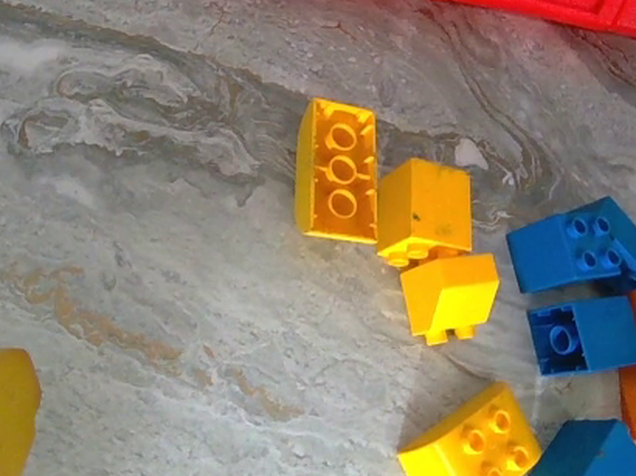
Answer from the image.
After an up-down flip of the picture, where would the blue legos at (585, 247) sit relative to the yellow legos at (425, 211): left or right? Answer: right
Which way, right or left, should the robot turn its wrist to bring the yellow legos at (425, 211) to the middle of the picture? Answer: right
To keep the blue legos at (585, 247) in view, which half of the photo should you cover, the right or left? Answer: left
